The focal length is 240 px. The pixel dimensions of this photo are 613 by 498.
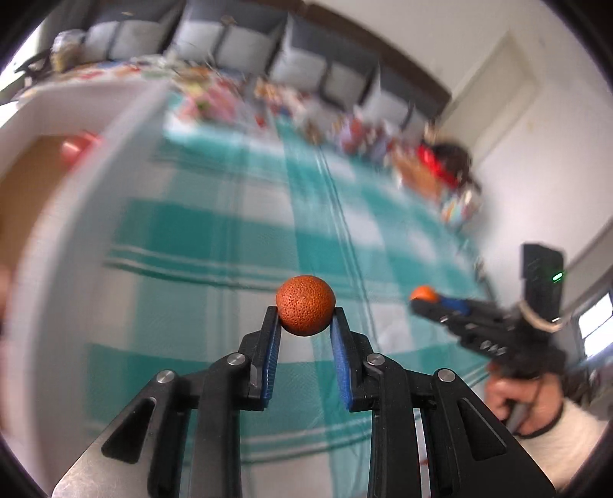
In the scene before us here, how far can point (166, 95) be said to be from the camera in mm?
237

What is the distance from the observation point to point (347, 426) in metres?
0.188

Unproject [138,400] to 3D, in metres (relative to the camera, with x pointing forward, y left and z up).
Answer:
(0.050, 0.052, -0.046)

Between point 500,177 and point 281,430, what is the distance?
8.952ft

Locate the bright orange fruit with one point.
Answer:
(422, 293)

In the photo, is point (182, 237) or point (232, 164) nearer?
point (182, 237)

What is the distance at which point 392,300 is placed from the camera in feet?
1.049

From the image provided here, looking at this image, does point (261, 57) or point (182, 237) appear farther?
point (261, 57)

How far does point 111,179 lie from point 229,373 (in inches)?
8.68

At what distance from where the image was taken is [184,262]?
0.717 ft

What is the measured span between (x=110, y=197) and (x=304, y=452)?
1.005 ft

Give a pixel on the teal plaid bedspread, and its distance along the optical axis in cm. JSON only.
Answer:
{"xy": [215, 226], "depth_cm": 26.1}

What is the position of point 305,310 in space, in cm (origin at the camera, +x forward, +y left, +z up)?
(11.4, -0.1, -2.8)

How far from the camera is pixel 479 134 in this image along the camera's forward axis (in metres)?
1.796

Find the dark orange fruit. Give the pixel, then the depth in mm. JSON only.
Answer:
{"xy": [305, 310], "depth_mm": 114}

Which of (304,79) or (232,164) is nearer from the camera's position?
(232,164)

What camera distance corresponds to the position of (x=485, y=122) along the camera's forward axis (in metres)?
1.666

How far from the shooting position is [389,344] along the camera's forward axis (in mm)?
272

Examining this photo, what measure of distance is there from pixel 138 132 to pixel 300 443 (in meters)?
0.366

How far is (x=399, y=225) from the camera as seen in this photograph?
461 mm
